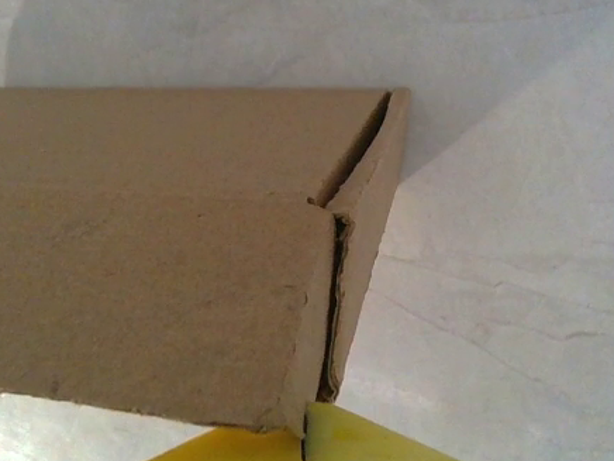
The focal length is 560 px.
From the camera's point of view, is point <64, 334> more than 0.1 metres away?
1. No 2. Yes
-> 1. No
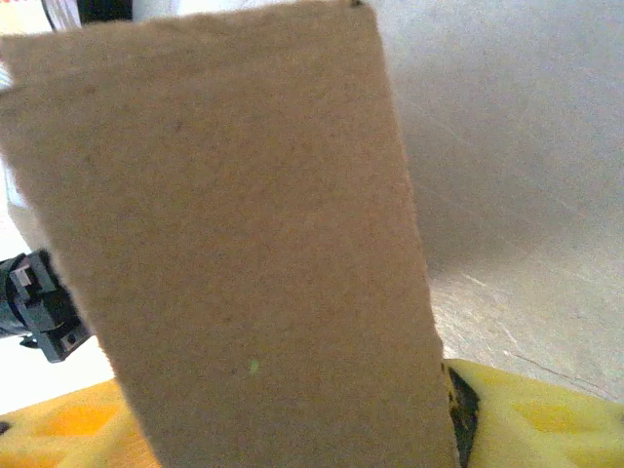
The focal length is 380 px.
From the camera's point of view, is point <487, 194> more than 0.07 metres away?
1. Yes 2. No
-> 1. Yes
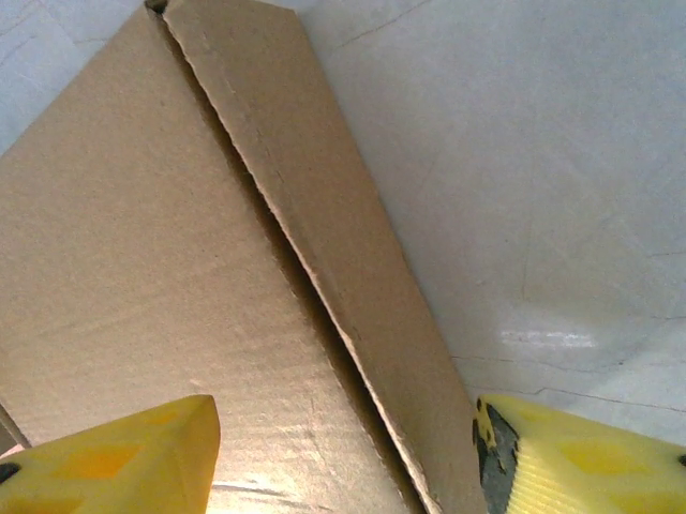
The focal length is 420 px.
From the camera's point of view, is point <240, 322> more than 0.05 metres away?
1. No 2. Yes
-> 2. Yes
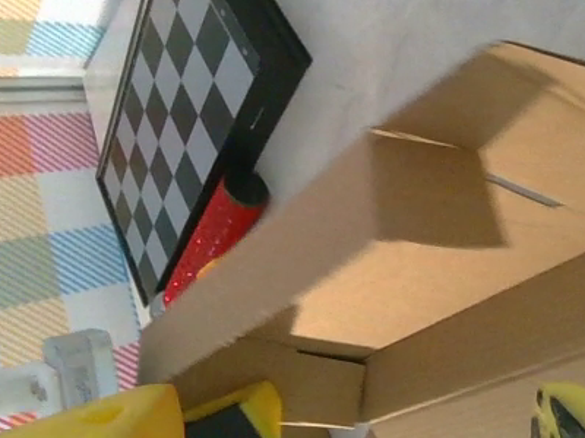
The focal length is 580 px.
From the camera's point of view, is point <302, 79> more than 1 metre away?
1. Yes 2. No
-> 2. No
